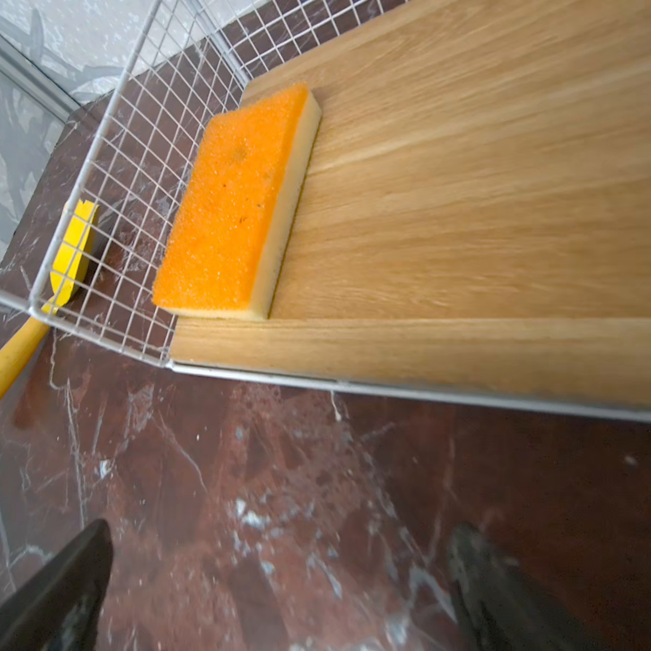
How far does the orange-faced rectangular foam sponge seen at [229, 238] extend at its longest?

4.6 in

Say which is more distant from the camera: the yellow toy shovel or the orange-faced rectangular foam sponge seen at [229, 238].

the yellow toy shovel

